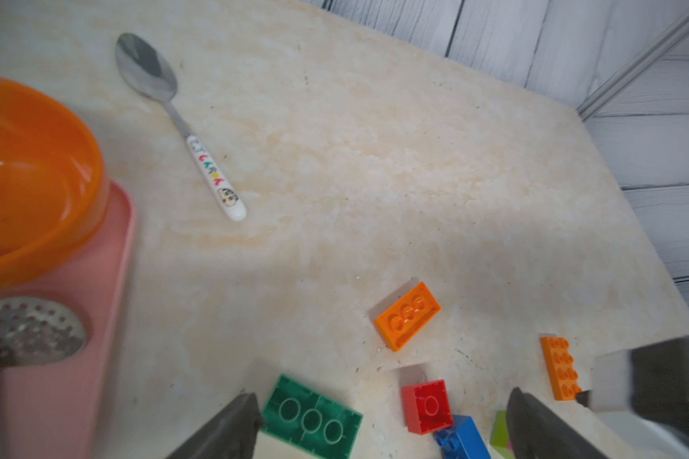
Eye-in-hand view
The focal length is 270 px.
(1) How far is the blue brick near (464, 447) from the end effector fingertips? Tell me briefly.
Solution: The gap is 5.8 inches.
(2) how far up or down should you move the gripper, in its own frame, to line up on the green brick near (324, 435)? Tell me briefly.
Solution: Move 3.7 inches down.
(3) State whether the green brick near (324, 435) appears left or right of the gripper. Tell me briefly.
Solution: Easy: left.
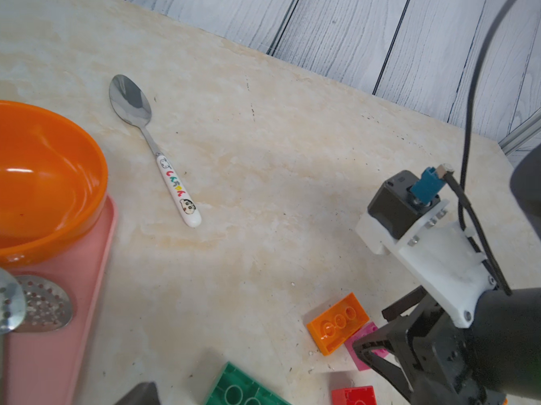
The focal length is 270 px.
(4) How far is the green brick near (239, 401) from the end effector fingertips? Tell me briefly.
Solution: The gap is 4.6 inches.
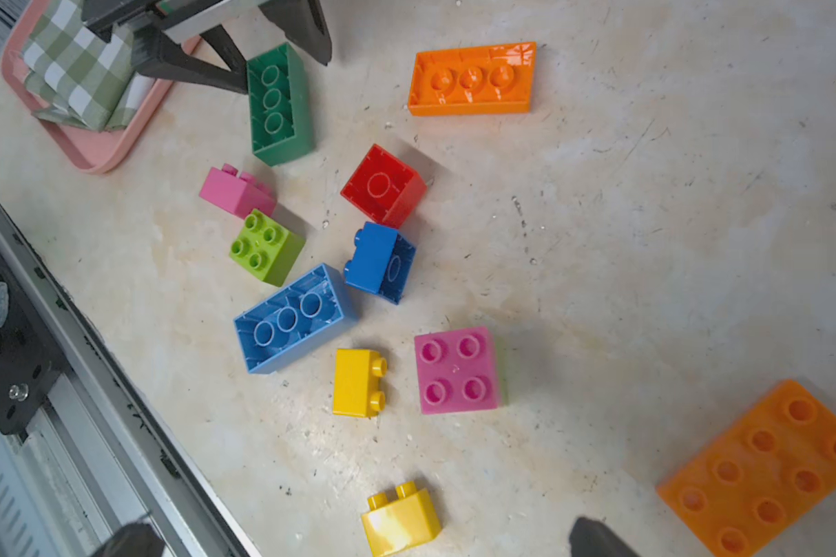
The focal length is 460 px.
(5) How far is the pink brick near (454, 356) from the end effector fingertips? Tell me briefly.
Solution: The gap is 4.2 inches.
